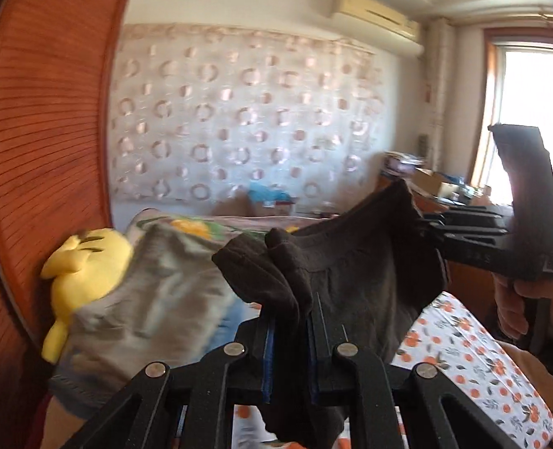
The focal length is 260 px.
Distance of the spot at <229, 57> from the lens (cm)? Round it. I'd estimate 158cm.
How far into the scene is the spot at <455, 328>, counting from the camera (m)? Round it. 0.39m.
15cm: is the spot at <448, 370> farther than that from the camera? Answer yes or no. yes
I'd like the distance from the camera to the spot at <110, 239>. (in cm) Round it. Roughly 69cm from the viewpoint.
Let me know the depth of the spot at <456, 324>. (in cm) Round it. 40cm or so.
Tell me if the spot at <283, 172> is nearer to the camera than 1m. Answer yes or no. no
